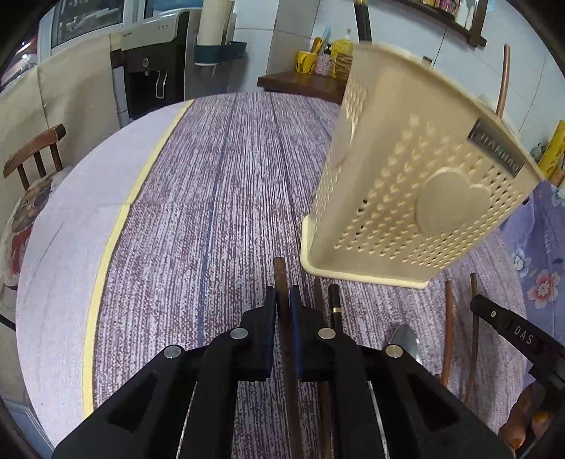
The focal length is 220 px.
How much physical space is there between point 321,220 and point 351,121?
0.064 metres

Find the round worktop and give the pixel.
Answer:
[57,247]

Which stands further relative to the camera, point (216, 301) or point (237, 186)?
point (237, 186)

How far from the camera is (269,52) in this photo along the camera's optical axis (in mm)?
552

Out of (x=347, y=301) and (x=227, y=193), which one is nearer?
(x=347, y=301)

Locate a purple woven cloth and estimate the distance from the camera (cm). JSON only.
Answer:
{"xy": [219, 197], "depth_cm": 19.9}

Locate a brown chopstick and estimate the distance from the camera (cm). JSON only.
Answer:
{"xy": [280, 279], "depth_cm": 15.8}

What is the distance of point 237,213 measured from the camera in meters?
0.192

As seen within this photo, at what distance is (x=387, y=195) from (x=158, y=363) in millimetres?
122

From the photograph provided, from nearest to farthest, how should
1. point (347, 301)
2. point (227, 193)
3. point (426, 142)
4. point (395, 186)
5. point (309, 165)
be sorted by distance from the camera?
1. point (426, 142)
2. point (395, 186)
3. point (347, 301)
4. point (227, 193)
5. point (309, 165)

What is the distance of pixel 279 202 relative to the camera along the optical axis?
0.210m

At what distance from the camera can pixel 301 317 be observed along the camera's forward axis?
89mm

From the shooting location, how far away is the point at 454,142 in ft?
0.214

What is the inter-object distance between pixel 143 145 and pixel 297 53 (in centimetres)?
83.6

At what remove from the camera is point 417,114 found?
61mm

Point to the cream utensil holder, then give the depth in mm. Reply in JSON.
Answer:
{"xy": [417, 197], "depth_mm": 95}

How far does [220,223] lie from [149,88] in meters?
0.734

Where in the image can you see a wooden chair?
[36, 144]

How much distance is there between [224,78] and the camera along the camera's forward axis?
0.638 metres

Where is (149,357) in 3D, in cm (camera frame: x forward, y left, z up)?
(10.7, 8.8, -7.9)

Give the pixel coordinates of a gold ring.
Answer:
(337,309)

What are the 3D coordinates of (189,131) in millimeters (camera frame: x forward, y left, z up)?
(270, 138, 155)

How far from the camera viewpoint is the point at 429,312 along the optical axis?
0.529 ft
